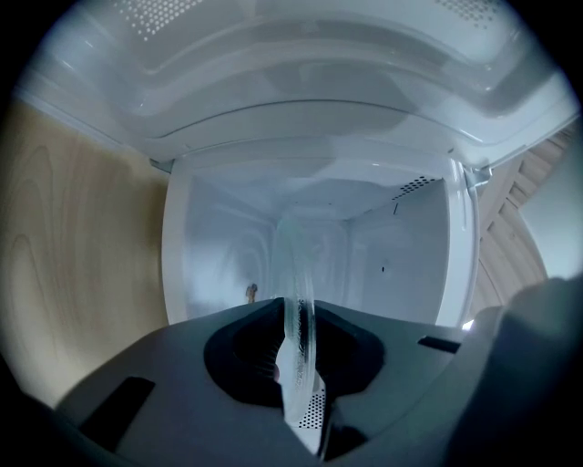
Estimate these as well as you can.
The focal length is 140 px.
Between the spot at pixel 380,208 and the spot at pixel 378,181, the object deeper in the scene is the spot at pixel 380,208.
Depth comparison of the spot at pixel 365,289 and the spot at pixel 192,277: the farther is the spot at pixel 365,289.
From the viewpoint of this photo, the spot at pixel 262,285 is 24 cm away.
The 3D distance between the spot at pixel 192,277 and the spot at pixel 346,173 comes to 14 cm.
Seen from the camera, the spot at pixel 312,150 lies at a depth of 7 cm.
